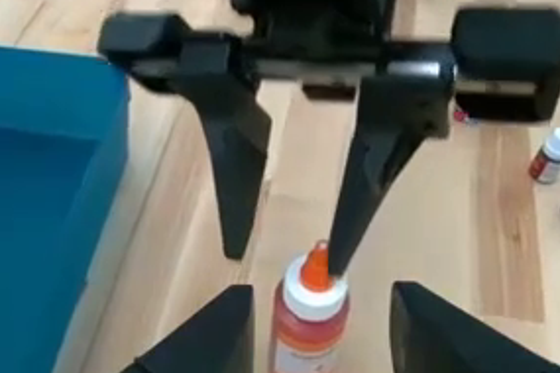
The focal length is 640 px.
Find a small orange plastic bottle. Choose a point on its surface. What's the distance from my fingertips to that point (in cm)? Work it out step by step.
Where the fingertips would meet: at (328, 315), depth ≈ 11.0 cm
Small orange plastic bottle: at (307, 328), depth ≈ 27.1 cm
Forward = object depth - fingertip depth = 27.1 - 11.0 = 16.1 cm
Right of the fingertips ≈ 0.6 cm
Down from the fingertips ≈ 3.4 cm
Straight-line distance = sqrt(forward^2 + right^2 + down^2) = sqrt(16.1^2 + 0.6^2 + 3.4^2) = 16.5 cm
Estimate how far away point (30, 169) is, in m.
0.429
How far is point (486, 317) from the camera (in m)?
0.375
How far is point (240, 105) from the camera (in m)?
0.262
